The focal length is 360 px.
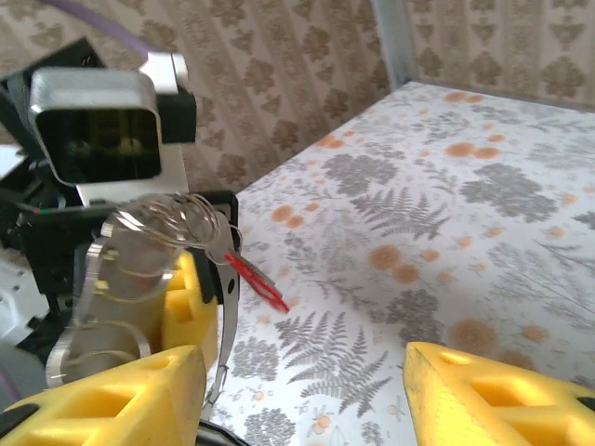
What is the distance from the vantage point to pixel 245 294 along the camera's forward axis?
513mm

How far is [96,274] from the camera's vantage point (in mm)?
98

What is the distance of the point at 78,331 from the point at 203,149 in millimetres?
677

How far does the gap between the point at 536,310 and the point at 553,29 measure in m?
0.455

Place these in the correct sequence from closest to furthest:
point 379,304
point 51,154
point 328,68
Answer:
1. point 51,154
2. point 379,304
3. point 328,68

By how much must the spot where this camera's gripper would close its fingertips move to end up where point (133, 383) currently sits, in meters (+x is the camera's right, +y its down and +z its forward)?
(-0.034, -0.004, -0.022)

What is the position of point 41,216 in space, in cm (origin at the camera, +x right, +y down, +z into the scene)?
(-11.4, -0.3, 15.8)

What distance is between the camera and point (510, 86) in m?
0.663

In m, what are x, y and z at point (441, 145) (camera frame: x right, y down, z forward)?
(0.233, -0.128, 0.599)

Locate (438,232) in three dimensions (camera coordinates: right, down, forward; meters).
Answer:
(0.178, 0.013, 0.466)

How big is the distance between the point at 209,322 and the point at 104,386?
7.7 centimetres

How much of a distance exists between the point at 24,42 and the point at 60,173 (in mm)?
547

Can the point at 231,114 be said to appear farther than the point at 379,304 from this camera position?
Yes

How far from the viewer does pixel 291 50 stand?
73.2 cm

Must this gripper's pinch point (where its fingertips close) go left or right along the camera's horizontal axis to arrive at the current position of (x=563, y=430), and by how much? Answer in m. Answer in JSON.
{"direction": "right", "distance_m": 0.042}

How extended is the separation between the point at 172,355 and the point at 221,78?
0.693 m

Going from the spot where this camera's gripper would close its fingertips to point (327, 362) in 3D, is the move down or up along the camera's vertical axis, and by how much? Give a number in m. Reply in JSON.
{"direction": "down", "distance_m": 0.116}

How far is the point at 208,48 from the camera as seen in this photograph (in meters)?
0.659

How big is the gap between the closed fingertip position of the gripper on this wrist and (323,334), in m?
0.341

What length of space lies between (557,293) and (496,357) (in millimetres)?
93

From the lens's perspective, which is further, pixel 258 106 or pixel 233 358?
pixel 258 106

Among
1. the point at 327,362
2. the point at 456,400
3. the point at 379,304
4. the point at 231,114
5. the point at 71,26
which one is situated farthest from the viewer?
the point at 231,114

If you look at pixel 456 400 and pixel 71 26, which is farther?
pixel 71 26

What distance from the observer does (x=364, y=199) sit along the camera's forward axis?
56.9 cm

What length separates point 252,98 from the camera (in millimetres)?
737

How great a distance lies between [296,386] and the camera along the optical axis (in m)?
0.384

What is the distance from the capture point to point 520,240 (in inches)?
16.27
